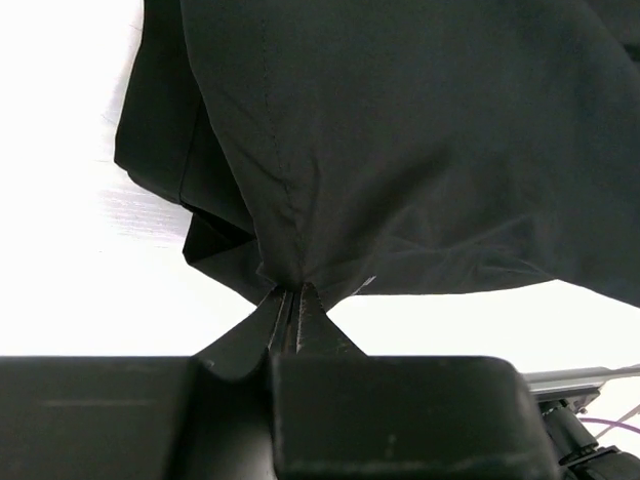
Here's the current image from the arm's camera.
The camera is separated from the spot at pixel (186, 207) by 6.9 inches.
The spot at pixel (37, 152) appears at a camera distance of 5.9 inches.
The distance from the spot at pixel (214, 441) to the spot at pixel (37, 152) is 6.0 inches.
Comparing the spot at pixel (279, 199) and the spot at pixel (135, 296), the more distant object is the spot at pixel (135, 296).
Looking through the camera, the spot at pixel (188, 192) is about 6.6 inches away.
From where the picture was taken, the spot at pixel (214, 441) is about 1.8 inches away.
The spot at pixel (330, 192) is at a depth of 7.1 inches.
